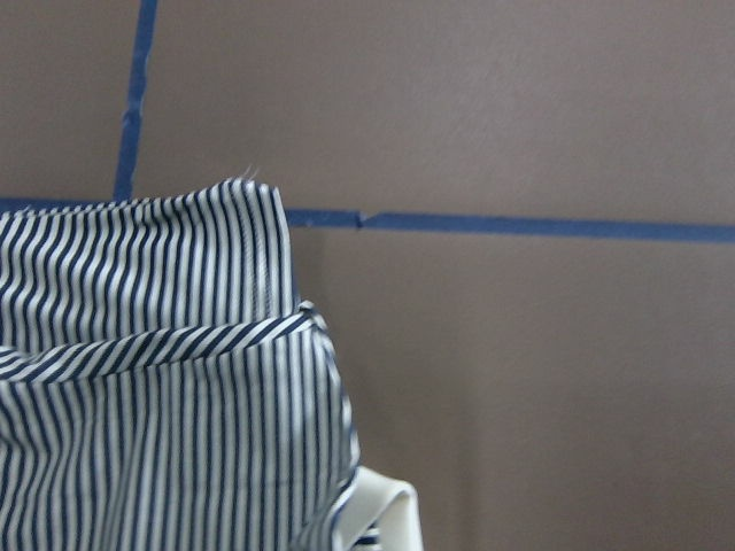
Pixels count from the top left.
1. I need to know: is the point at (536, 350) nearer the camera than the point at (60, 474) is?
No
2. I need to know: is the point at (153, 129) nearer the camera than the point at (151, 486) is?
No
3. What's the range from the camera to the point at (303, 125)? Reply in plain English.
The camera sees the point at (303, 125) at a depth of 29.7 cm.
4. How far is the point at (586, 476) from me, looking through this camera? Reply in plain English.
Looking through the camera, the point at (586, 476) is about 25.8 cm away.
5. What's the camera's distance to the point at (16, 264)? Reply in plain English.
In camera coordinates, the point at (16, 264) has a depth of 26.0 cm.
